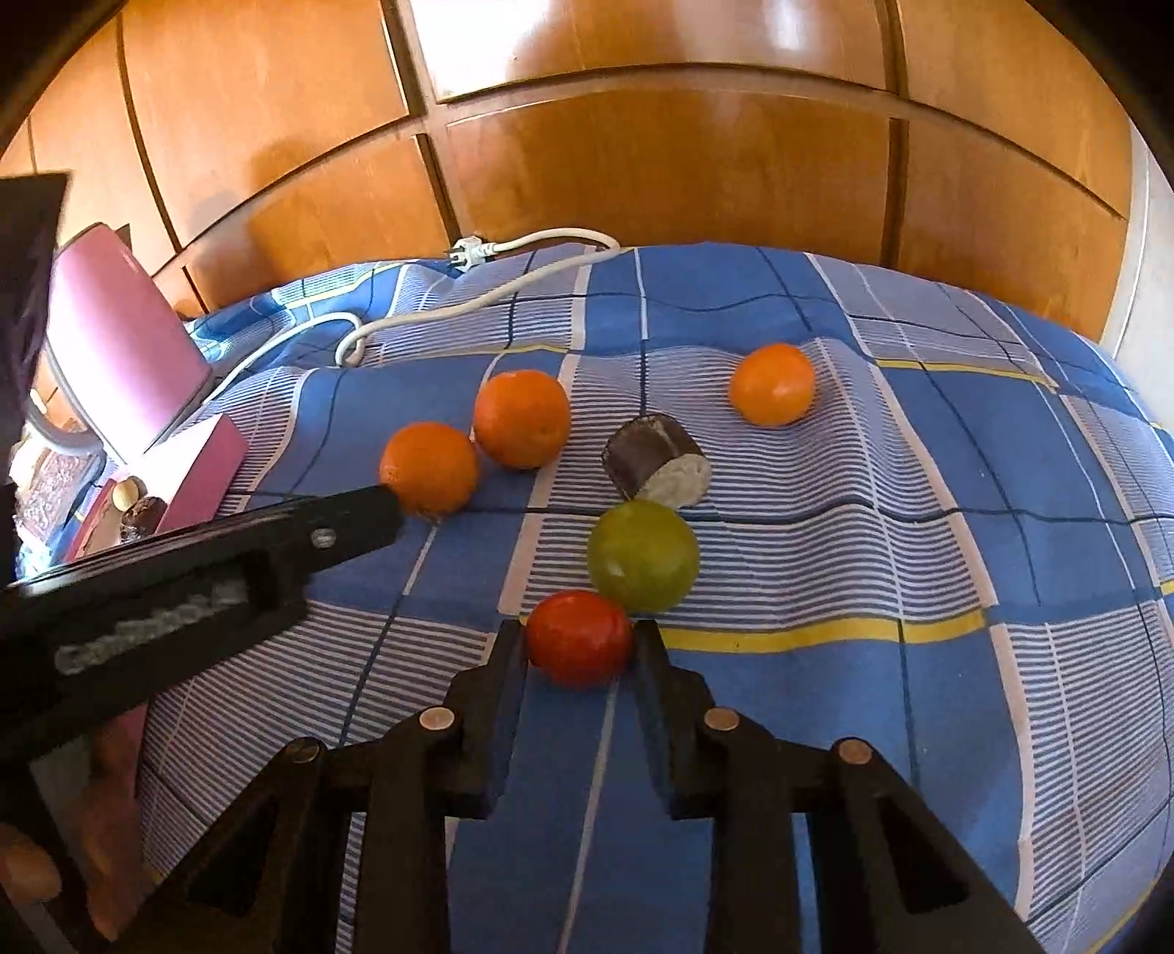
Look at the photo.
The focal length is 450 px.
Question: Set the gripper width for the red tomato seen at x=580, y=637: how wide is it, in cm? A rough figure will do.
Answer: 3 cm

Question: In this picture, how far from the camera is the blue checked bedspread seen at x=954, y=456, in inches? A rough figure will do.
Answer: 6 in

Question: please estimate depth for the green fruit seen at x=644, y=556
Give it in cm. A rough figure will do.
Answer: 12 cm

